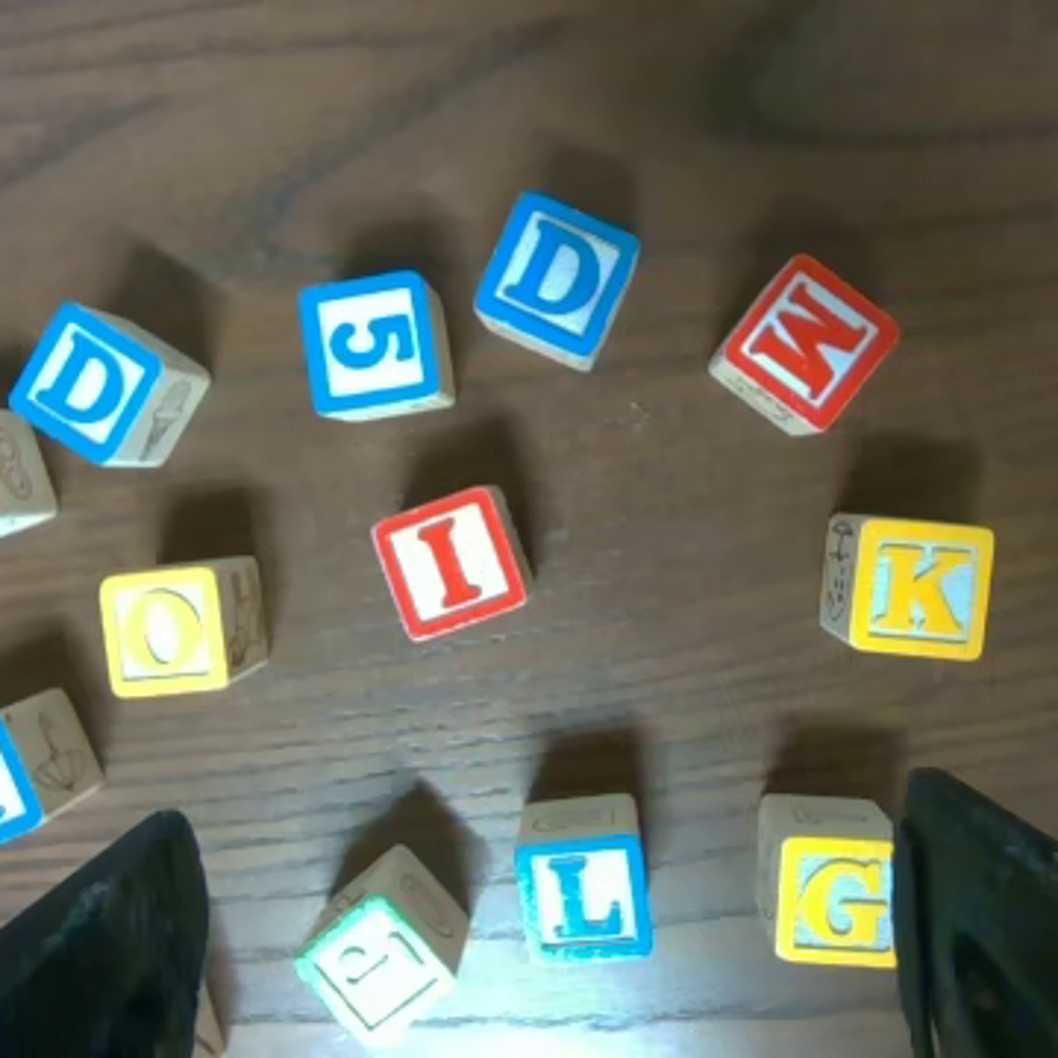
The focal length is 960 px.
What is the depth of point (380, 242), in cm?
25.3
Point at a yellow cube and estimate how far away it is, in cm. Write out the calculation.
Location: (906, 568)
Endpoints: (900, 654), (912, 520)
Size in the image = √((912 - 900)² + (654 - 520)²) = 135 px
Real size ≈ 3.1 cm
Distance from the camera = focal length × real size / size in the image = 960 × 3.1 / 135 = 22.0 cm
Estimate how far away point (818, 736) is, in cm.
25.0
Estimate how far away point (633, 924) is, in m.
0.23
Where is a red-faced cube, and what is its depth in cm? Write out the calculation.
Location: (451, 553)
Endpoints: (389, 586), (516, 540)
Size in the image = √((516 - 389)² + (586 - 540)²) = 135 px
Real size ≈ 3.2 cm
Distance from the camera = focal length × real size / size in the image = 960 × 3.2 / 135 = 22.8 cm
